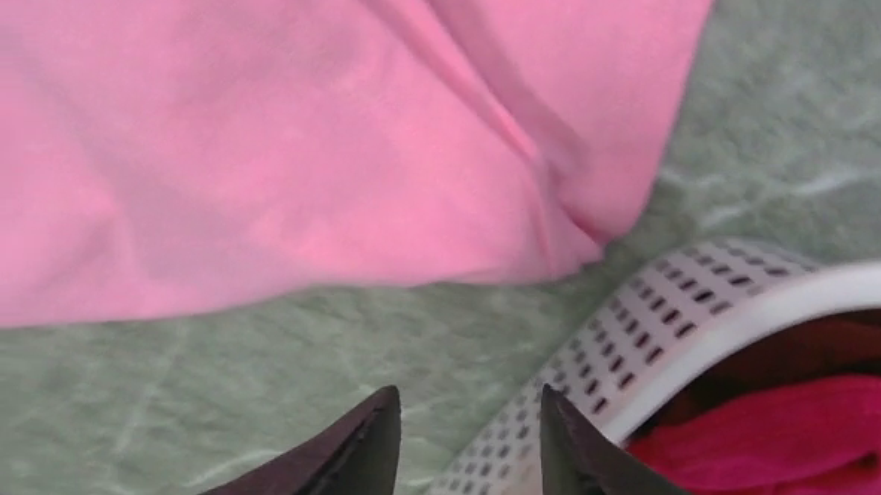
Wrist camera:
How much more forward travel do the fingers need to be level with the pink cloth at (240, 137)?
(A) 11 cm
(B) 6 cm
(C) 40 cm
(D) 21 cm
(B)
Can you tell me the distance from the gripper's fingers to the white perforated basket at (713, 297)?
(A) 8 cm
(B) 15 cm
(A)
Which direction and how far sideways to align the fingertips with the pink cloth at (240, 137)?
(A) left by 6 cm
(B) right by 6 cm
(A)
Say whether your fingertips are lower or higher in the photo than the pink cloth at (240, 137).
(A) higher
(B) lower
(B)
